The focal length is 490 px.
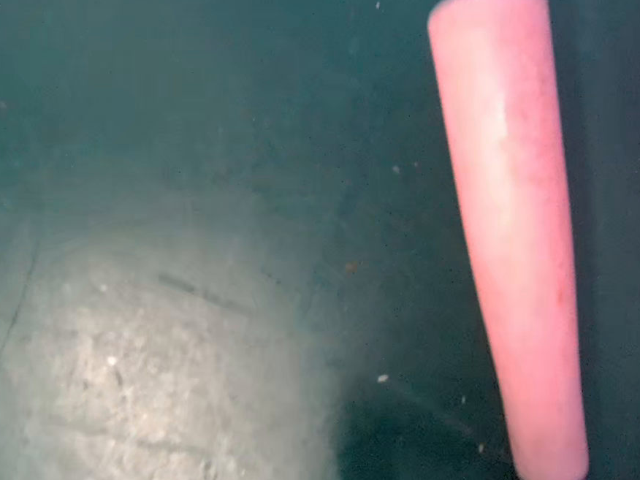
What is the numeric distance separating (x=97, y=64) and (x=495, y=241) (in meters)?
0.10

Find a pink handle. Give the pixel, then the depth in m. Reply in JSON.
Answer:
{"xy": [512, 234], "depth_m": 0.095}

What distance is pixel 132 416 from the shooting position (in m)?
0.13

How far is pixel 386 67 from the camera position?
0.12 meters

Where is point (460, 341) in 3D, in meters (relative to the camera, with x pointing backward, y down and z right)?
(-0.118, 0.024, 0.036)

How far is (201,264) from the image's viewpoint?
5.02 inches

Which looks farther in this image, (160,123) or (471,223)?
(160,123)

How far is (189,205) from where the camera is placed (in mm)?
129

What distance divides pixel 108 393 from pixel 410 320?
0.07 meters

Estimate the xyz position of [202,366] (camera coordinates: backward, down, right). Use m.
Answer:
(-0.126, 0.029, -0.027)

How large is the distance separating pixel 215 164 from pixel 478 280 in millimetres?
69

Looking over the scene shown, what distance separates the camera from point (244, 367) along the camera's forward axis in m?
0.12

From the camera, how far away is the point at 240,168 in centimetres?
12.8

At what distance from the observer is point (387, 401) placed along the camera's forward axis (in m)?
0.12

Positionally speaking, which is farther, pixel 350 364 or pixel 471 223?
pixel 350 364

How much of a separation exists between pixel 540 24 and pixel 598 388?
82 mm

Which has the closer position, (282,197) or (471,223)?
(471,223)

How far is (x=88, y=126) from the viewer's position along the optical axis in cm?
13.4
